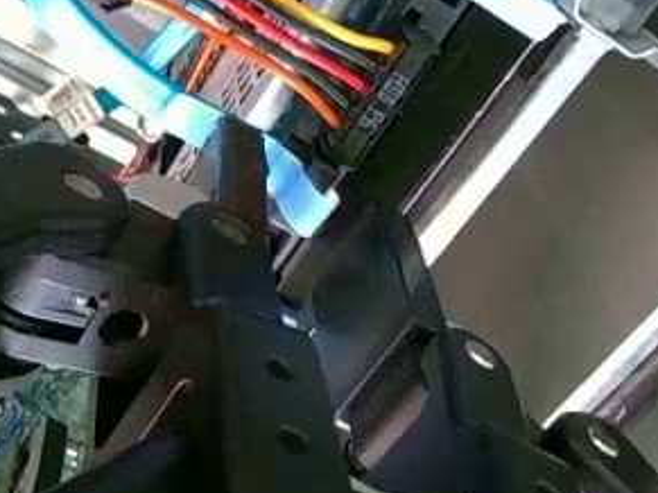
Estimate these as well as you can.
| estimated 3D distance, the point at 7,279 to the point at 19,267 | 2 mm |
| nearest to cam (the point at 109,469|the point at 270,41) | the point at 109,469 |
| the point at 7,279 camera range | 103 mm |
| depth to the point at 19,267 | 102 mm |
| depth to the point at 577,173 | 245 mm |
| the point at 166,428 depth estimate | 94 mm |
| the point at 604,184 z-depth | 232 mm |
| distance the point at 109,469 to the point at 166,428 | 14 mm |
